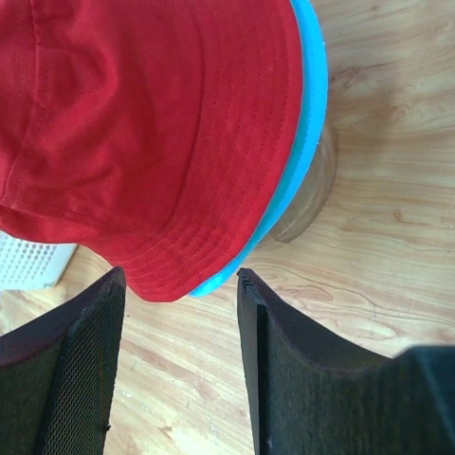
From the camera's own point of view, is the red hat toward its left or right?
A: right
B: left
B
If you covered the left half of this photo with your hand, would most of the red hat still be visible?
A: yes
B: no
B
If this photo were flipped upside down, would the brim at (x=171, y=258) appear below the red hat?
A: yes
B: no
B
